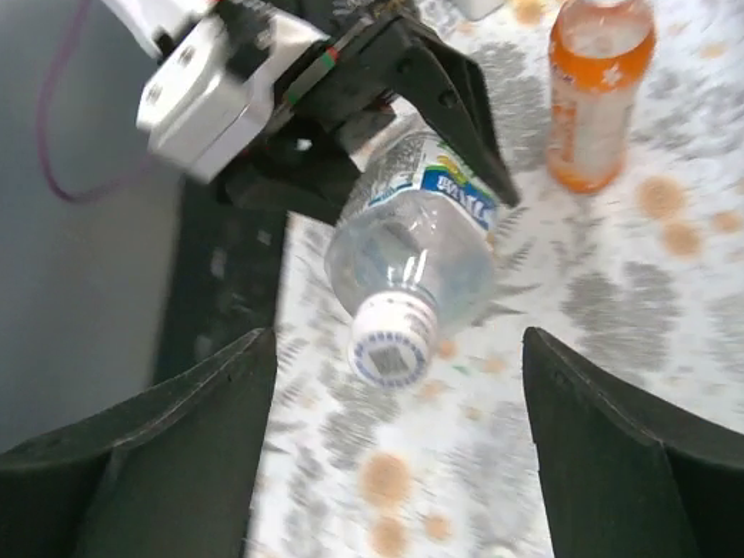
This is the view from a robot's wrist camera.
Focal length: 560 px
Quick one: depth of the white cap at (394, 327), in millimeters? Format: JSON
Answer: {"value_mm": 185}
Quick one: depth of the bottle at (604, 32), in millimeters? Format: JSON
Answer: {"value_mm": 320}
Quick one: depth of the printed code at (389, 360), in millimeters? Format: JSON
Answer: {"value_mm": 189}
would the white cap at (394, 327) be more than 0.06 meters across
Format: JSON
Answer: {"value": false}
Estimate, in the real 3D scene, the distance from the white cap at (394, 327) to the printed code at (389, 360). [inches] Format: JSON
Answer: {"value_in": 0.5}
